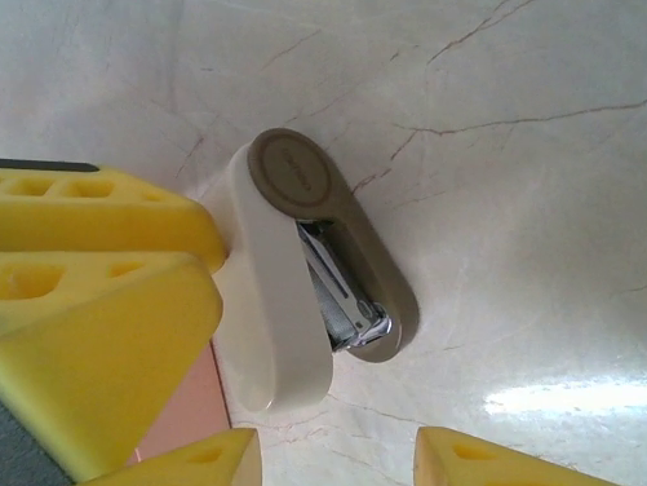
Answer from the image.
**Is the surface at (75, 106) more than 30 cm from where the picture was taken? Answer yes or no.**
no

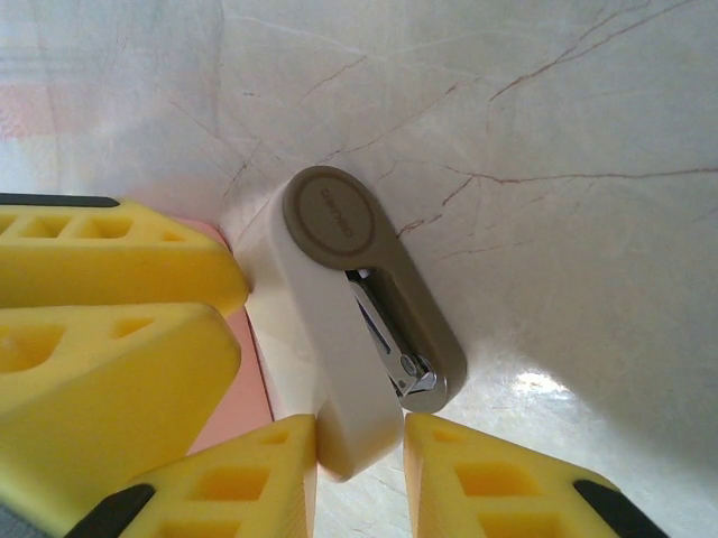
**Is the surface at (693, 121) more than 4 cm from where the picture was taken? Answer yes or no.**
yes

